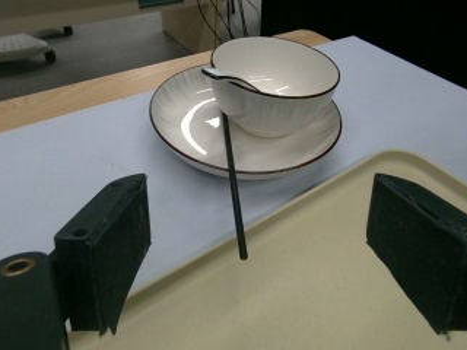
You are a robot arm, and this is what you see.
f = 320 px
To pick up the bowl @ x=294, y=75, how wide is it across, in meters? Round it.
0.11 m
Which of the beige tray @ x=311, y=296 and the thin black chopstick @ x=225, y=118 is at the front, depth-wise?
the beige tray
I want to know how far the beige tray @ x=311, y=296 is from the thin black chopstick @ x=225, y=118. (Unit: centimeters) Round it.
16 cm
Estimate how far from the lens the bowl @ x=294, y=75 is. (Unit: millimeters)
319 mm
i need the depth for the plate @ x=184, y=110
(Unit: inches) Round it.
13 in
